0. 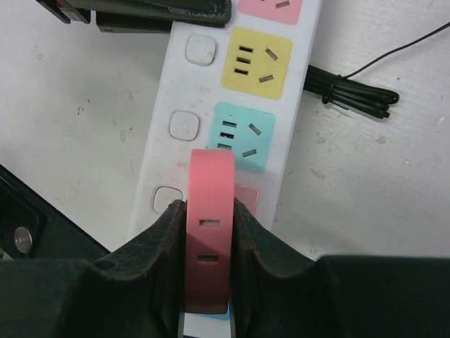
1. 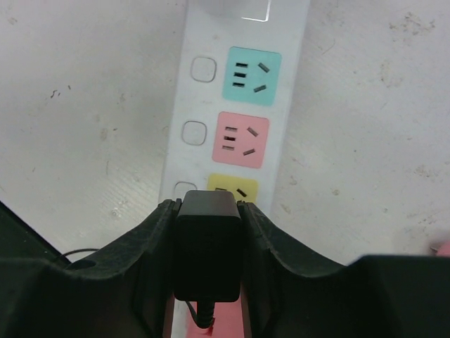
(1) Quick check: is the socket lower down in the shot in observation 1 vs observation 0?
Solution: yes
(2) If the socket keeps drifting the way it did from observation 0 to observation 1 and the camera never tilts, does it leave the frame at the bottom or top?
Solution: bottom
